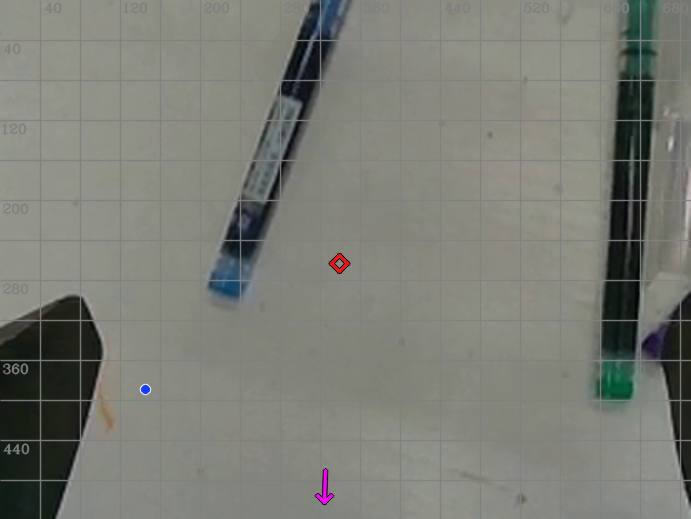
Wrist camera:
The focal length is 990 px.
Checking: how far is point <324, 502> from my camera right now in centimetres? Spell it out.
twenty-eight centimetres
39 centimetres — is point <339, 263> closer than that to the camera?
yes
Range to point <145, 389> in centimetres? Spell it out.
twenty-nine centimetres
